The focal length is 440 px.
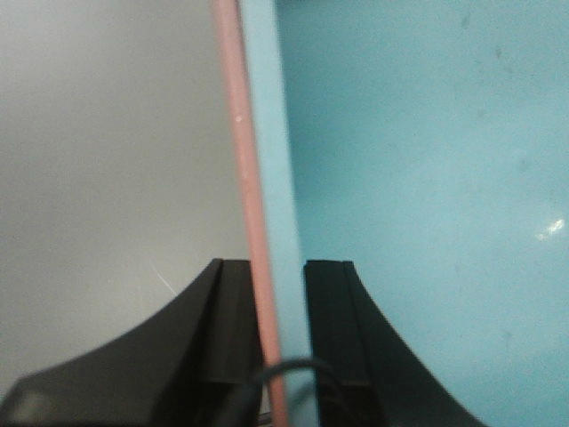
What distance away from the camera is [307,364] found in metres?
0.075

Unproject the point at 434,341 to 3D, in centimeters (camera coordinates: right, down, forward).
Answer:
(7.1, 6.6, 19.7)

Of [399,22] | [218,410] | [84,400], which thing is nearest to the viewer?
[84,400]

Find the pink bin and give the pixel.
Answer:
[244, 178]

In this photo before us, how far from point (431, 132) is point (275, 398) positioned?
146mm

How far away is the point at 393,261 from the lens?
0.196m

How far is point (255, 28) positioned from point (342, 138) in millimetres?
112

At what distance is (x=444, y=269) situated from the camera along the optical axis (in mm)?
196

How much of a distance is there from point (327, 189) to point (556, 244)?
0.349 feet

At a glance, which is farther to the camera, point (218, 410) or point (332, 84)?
point (332, 84)

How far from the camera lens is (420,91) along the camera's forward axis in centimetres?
19.1

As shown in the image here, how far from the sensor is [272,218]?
0.287ft

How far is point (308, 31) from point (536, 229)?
5.30 inches

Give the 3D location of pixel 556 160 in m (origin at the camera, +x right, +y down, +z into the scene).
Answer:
(0.127, -0.015, 0.199)

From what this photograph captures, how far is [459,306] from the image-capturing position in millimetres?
197

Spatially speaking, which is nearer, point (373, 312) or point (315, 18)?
point (373, 312)

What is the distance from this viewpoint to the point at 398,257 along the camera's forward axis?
196 mm

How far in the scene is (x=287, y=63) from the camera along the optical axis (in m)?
0.199
